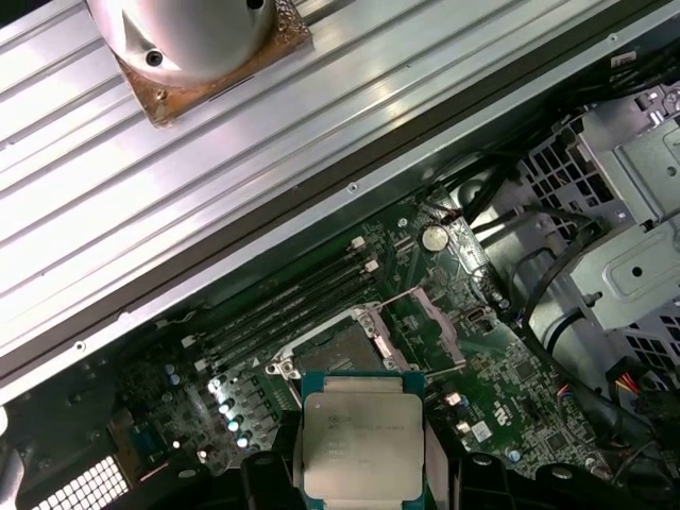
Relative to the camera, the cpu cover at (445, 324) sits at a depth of 31.1 cm.
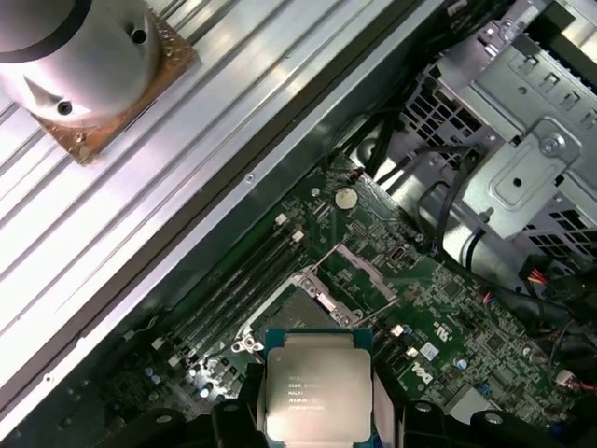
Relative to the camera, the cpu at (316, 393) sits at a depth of 14.4 cm.
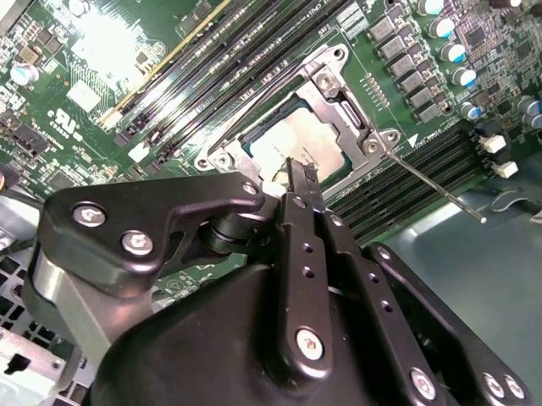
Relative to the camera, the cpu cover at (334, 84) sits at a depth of 16.8 cm.
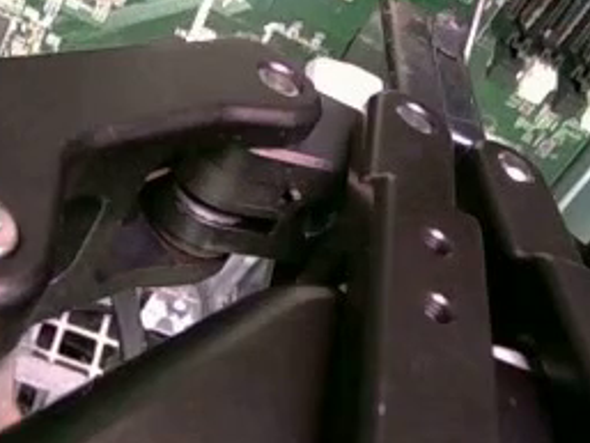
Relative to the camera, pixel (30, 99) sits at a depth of 9.0 cm.
